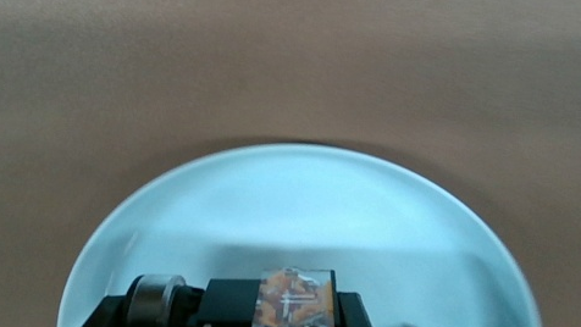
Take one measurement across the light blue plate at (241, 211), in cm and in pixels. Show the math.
Physical size ~ 15.3 cm
Edges: (93, 236), (523, 278)
Size in pixels = sqrt((523 - 93)**2 + (278 - 236)**2) = 432 px
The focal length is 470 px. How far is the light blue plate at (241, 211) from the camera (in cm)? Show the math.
Depth = focal length * physical size / size in pixels = 470 * 15.3 / 432 = 16.6 cm
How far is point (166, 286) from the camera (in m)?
0.148
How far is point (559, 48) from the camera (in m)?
0.163
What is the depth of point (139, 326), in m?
0.137
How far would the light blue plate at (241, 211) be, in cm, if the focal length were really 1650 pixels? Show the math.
Depth = focal length * physical size / size in pixels = 1650 * 15.3 / 432 = 58.4 cm
